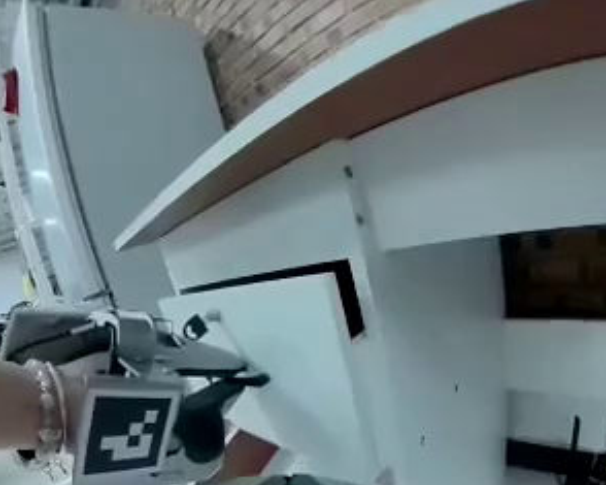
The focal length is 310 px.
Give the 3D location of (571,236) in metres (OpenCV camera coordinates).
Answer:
(0.511, -0.039, 0.500)

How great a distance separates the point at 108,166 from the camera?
69.4 centimetres

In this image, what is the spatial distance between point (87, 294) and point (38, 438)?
1.966ft

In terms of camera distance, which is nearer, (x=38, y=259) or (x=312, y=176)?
(x=312, y=176)

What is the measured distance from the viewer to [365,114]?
0.542 feet

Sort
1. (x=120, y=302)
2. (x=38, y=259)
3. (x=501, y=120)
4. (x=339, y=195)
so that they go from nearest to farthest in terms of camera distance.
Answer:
(x=501, y=120), (x=339, y=195), (x=120, y=302), (x=38, y=259)

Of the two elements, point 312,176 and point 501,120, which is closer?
point 501,120

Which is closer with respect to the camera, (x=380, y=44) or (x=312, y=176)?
(x=380, y=44)

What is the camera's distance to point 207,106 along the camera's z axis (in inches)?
37.25

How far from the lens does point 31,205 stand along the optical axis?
913 mm

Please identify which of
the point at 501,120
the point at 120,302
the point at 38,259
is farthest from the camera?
the point at 38,259

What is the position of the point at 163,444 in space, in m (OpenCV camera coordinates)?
(-0.082, 0.113, 0.144)

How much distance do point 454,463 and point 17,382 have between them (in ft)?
1.408

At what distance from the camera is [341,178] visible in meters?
0.203

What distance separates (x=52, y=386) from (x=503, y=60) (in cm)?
26.3

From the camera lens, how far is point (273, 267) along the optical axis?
26.7 centimetres

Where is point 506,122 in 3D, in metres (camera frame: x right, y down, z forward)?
(0.100, -0.064, 0.143)

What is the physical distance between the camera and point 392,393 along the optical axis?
0.207 m

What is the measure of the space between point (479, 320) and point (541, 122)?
325mm

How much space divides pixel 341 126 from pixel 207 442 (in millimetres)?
247

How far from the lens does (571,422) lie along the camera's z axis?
0.457 m

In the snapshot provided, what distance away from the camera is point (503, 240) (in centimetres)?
57.8

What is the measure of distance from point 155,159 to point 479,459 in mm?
962
